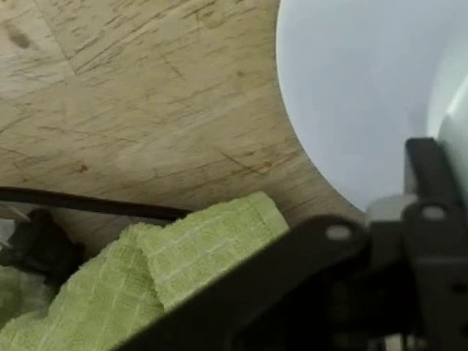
depth to the black plug @ (41, 251): 27.7 centimetres
object width the black plug @ (41, 251): 3.0 centimetres
